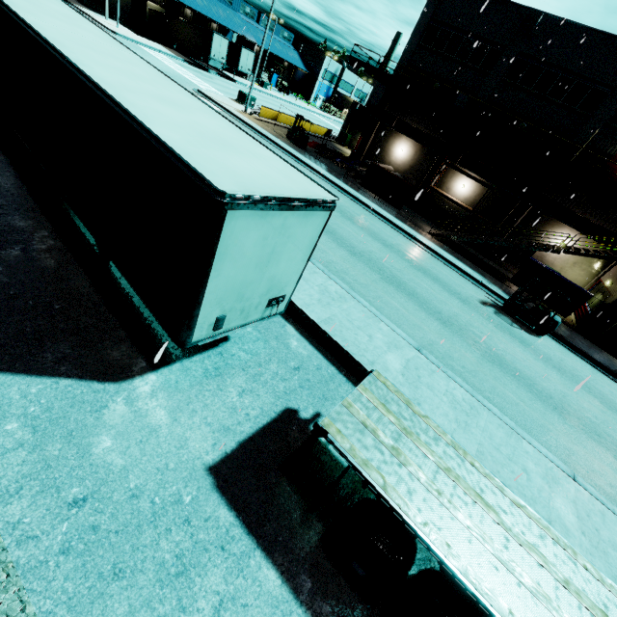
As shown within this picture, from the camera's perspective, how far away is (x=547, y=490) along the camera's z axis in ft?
24.3

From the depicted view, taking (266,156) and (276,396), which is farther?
(276,396)

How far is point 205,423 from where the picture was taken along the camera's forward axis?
5.73 meters

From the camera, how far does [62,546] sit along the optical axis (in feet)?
11.9

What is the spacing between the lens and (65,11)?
9.24m

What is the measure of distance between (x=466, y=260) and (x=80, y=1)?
58.4m

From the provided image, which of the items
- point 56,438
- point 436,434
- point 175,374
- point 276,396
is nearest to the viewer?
point 56,438

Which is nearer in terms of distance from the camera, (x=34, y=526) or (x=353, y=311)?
(x=34, y=526)

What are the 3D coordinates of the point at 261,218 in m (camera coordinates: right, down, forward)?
(-0.68, -1.32, 4.50)

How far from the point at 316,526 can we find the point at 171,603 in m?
2.32

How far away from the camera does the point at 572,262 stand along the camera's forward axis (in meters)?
24.6

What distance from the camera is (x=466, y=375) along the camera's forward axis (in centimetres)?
1038

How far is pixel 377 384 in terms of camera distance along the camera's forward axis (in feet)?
19.8

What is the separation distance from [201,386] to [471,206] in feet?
96.3

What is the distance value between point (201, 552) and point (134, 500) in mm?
1187

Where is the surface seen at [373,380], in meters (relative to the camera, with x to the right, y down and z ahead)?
(1.28, 1.41, 6.06)

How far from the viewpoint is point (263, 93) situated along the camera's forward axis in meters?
51.2

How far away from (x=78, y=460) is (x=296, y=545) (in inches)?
138

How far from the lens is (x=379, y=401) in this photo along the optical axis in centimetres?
566

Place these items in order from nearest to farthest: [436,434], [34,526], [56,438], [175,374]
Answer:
[34,526] < [56,438] < [436,434] < [175,374]

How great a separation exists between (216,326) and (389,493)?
3.79 meters

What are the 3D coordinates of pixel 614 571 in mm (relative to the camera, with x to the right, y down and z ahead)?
(6368, 5465, 6418)

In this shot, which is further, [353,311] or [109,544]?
[353,311]
